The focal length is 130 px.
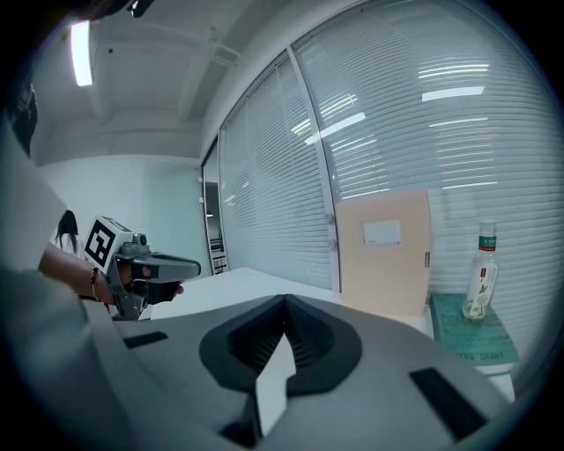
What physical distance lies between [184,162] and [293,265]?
7.811 feet

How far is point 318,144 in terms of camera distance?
0.470 meters

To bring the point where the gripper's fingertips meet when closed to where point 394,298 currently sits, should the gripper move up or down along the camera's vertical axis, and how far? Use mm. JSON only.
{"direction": "down", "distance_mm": 139}

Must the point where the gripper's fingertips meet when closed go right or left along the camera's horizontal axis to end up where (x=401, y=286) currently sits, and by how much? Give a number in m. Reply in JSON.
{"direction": "right", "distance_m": 0.303}

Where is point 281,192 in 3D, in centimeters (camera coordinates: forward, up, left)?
(66.5, 16.5, 0.7)

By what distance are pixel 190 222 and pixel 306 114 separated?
2028 millimetres

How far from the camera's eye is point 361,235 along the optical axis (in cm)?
32.5

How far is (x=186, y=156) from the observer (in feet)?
5.986

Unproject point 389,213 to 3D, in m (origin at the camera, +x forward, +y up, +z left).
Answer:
(0.267, 0.027, -0.255)

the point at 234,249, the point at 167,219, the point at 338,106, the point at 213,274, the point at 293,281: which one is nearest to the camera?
the point at 338,106

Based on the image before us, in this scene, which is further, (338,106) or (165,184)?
(165,184)

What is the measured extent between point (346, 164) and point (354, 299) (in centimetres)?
44.8

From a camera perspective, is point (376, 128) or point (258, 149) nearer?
point (376, 128)

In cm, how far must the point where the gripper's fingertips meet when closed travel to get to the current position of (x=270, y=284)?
57.6

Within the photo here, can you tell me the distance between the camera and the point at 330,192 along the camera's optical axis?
452mm

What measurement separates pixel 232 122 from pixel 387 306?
1656mm

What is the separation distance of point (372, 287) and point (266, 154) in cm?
80.5

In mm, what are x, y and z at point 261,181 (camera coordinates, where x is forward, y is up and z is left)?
(778, 266, 131)

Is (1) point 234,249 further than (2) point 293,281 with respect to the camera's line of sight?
Yes

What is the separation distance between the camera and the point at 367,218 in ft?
1.014

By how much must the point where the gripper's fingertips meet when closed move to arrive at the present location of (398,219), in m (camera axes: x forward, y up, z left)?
(0.147, 0.065, -0.277)

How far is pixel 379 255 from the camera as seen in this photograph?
29.2 centimetres

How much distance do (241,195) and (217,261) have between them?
162.5 centimetres

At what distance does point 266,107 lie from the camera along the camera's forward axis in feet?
2.327

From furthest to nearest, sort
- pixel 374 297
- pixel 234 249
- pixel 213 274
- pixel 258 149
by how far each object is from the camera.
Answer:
pixel 213 274
pixel 234 249
pixel 258 149
pixel 374 297

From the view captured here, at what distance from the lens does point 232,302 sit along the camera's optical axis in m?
0.472

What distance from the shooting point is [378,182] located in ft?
1.164
